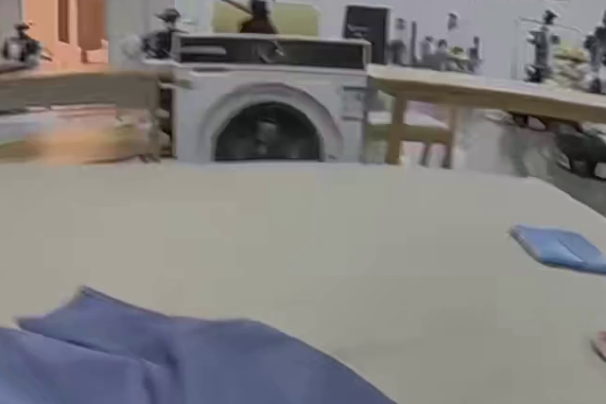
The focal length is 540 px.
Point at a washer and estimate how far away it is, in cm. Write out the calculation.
Location: (251, 98)
Edges: (172, 97), (366, 97)
Apparent size = 366 - 172 = 194 px
Real size ≈ 59.2 cm
Distance from the camera = focal length · real size / apparent size = 540 · 59.2 / 194 = 164.8 cm
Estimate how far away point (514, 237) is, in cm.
78.7
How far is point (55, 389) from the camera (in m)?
0.38
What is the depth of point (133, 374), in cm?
39.2
